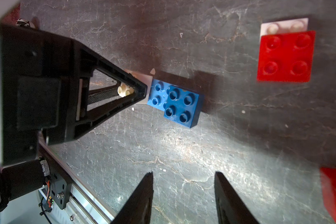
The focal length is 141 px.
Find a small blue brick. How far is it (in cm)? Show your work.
Location: (181, 107)
Opposite edges: (177, 122), (187, 90)
Apparent size = sqrt((187 - 177)^2 + (122 - 90)^2) = 34 px
Physical size: about 3.0 cm
Depth = focal length * physical size / apparent size = 141 * 3.0 / 34 = 12.4 cm
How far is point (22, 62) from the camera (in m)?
0.068
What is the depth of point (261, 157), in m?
0.141
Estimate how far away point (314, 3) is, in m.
0.120
